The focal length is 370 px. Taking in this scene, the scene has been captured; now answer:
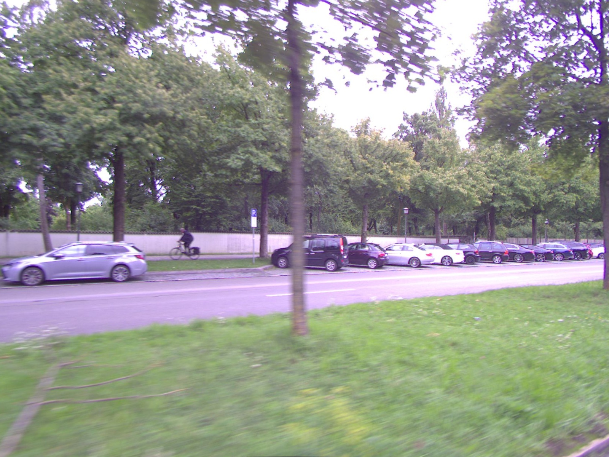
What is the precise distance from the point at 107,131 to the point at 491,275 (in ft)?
51.8

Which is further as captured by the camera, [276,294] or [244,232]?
[244,232]

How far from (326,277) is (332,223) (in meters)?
25.4

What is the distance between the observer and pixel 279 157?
18.8 metres

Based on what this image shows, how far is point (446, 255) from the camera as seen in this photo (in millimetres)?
24948

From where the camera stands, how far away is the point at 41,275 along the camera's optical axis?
41.2ft

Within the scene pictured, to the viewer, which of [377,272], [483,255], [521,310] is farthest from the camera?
[483,255]

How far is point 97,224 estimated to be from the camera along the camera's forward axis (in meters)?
28.5

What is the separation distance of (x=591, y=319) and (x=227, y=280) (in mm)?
10241

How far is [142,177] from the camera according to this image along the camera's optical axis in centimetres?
4301

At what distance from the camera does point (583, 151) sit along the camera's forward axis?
946 centimetres

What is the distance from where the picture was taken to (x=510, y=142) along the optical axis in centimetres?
807

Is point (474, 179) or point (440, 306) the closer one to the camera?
point (440, 306)

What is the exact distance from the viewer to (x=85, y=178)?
26853 millimetres

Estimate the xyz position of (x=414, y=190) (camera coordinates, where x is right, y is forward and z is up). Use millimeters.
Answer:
(8842, 30568, 2918)

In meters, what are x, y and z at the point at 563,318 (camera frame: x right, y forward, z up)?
(4.09, 6.06, -1.36)

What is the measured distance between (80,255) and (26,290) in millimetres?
2746

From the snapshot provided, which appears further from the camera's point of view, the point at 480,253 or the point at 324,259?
the point at 480,253

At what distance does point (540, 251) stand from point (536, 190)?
5514mm

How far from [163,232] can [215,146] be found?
42.3 feet

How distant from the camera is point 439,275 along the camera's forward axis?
628 inches

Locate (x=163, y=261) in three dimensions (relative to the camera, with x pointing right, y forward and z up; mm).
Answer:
(-7014, 18384, -1563)

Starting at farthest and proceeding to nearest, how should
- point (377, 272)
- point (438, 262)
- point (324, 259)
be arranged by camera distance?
point (438, 262) → point (324, 259) → point (377, 272)
